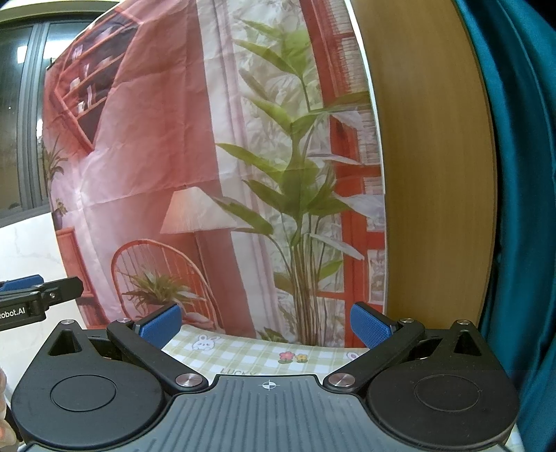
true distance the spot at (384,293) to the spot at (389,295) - 1.2 in
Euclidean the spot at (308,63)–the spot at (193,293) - 29.0 in
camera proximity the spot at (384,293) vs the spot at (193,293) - the spot at (384,293)
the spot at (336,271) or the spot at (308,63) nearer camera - the spot at (308,63)
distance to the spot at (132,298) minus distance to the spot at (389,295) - 10.2 in
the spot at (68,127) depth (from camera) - 28.4 in
